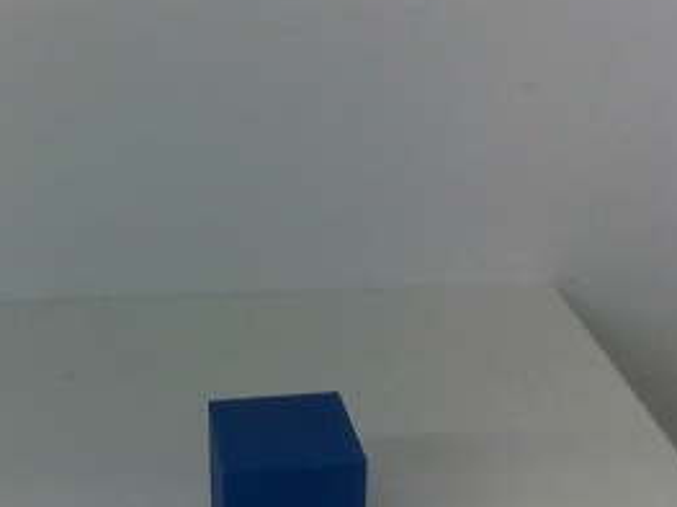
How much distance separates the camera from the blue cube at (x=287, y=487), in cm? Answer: 39.1
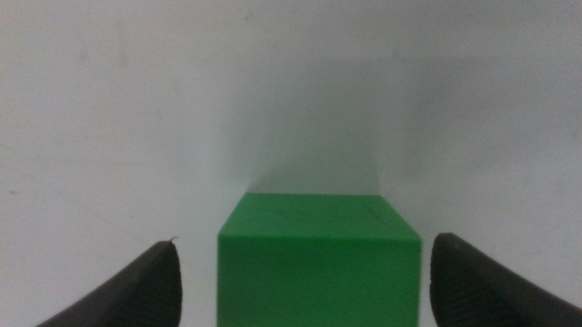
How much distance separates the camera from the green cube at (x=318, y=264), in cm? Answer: 10.9
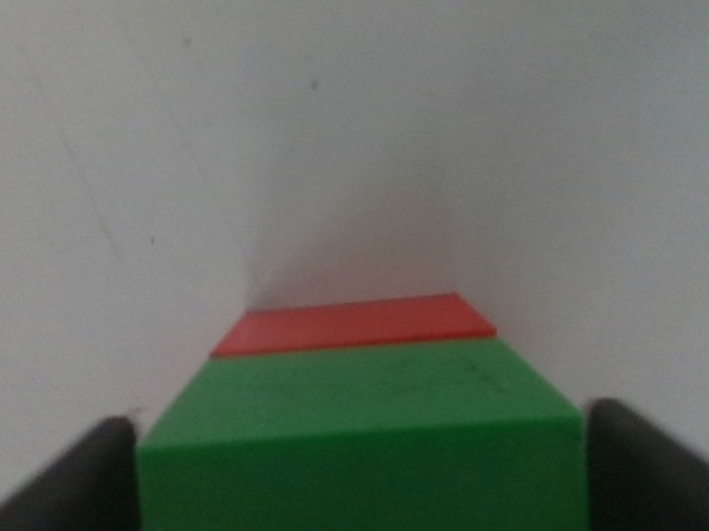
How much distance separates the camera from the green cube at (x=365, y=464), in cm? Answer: 10.0
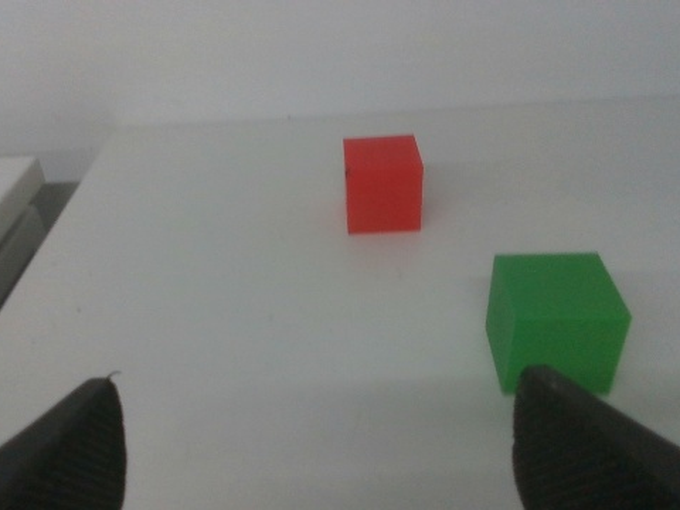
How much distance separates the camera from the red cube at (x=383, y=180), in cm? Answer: 42.1
